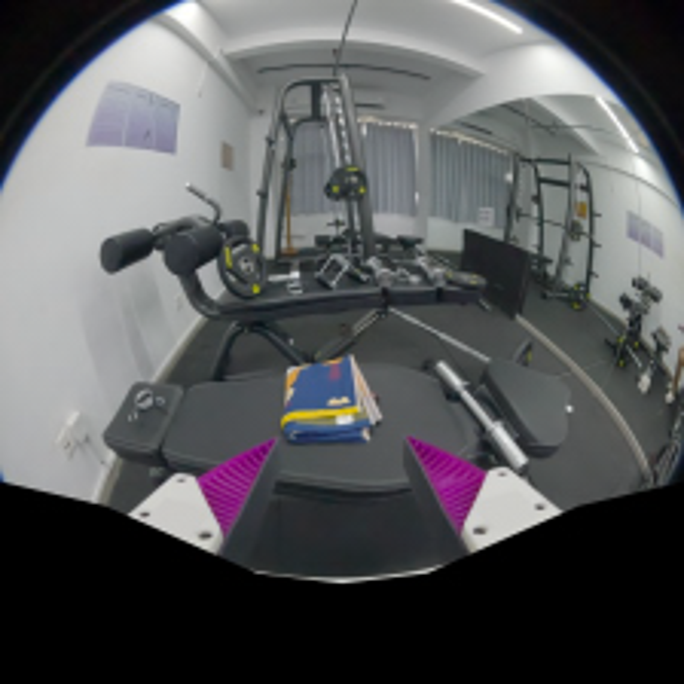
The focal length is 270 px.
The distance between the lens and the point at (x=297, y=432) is 1.6 ft.
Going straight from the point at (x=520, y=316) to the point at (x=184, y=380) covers 10.1 ft.
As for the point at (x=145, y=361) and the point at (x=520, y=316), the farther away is the point at (x=520, y=316).
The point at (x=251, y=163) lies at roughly 10.6 ft from the camera.
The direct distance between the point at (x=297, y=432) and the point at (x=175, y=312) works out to 5.4 ft.
